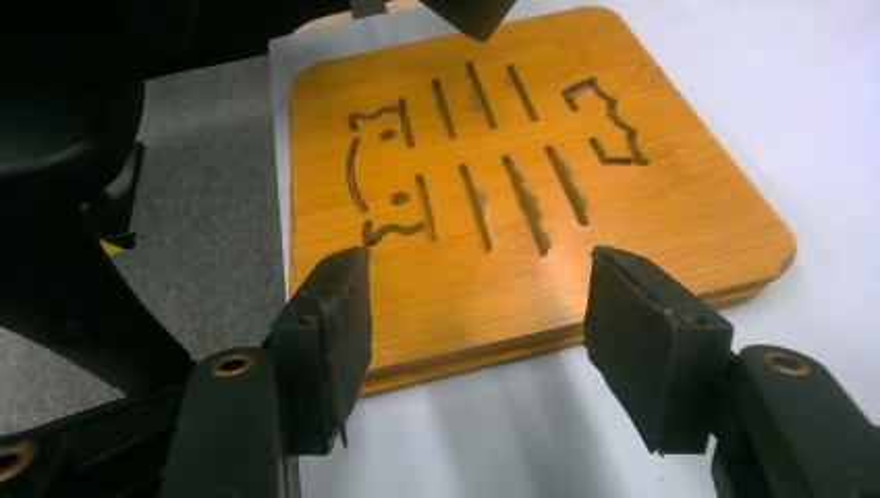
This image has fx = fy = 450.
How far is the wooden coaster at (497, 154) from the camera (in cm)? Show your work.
Actual size ≈ 14.2 cm
Edge pixels: (294, 240), (714, 141)
Size in pixels = √((714 − 294)² + (240 − 141)²) = 432 px
Distance = focal length × actual size / size in pixels = 450 × 14.2 / 432 = 14.8 cm
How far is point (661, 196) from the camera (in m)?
0.140
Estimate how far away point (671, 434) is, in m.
0.071
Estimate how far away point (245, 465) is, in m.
0.050
